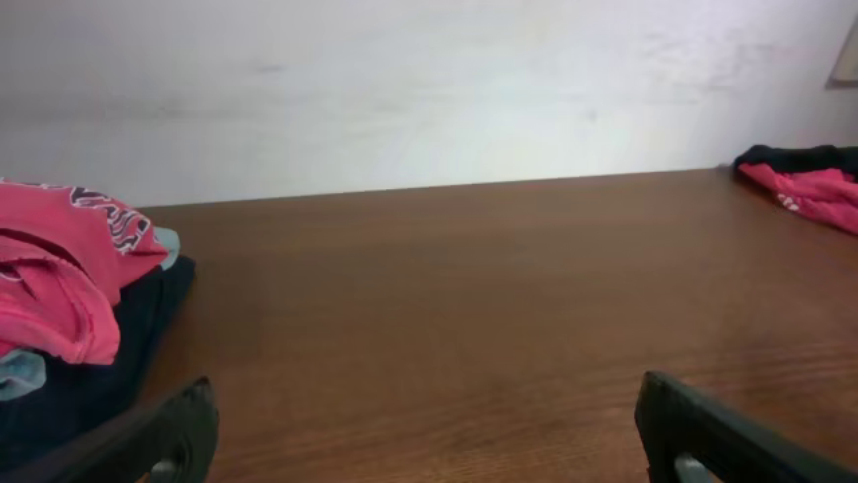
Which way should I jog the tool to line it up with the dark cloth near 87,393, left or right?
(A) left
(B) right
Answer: (A)
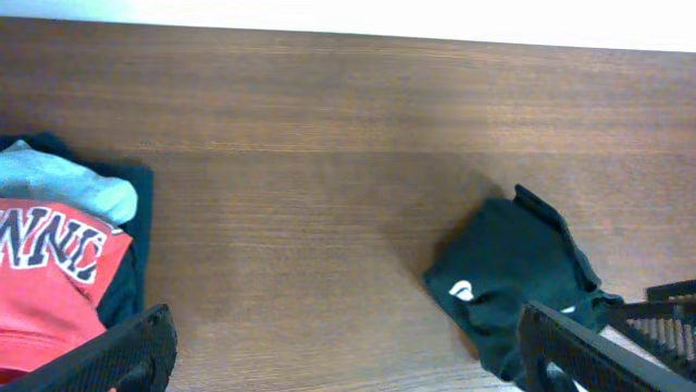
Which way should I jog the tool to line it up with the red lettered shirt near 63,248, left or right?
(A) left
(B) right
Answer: (A)
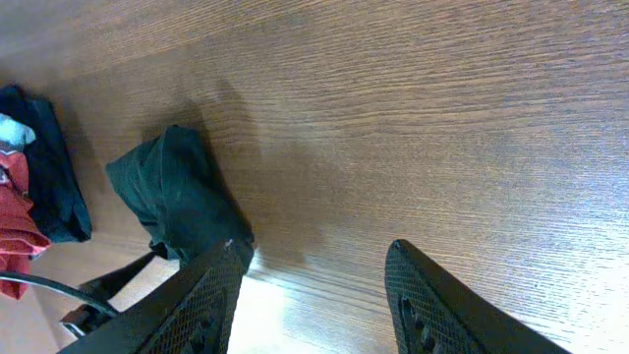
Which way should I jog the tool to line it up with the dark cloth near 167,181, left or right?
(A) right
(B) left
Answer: (B)
